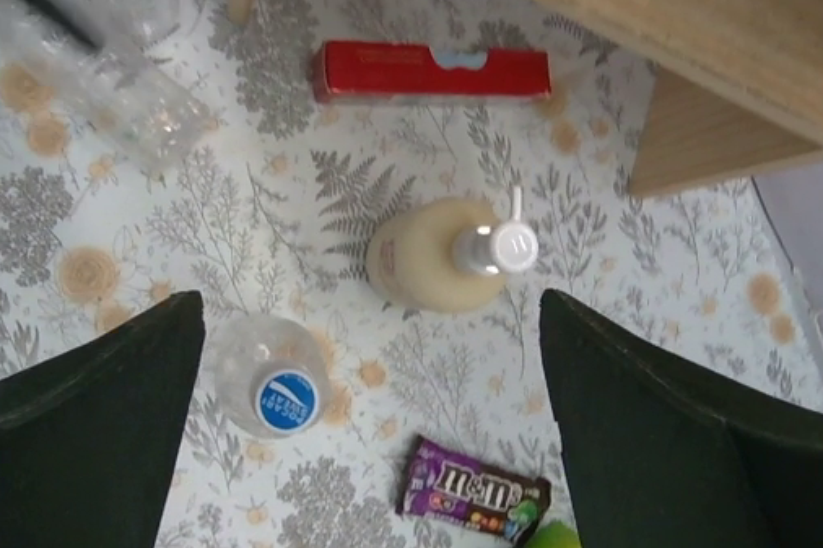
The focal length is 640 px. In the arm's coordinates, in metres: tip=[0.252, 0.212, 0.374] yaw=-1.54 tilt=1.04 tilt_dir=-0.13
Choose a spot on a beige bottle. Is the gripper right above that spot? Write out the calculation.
Beige bottle: pixel (446, 256)
Spot straight below the gripper: (250, 315)
Error right in the image ≈ 0.110 m
Error up in the image ≈ 0.036 m
Image right, in the arm's axes = (cos(yaw), sin(yaw)) = (cos(-1.54), sin(-1.54)) = (0.031, -1.000)
Image up, in the arm's axes = (-sin(yaw), cos(yaw)) = (1.000, 0.031)
Move = error right × image right + error up × image up = 0.110 × (0.031, -1.000) + 0.036 × (1.000, 0.031) = (0.039, -0.109) m
Target = tip + move = (0.252, 0.212) + (0.039, -0.109) = (0.291, 0.103) m
Distance to move = √(0.039² + (-0.109)²) = 0.116 m
Lined up (within 0.02 m)? 0.116 ≥ 0.02, so no
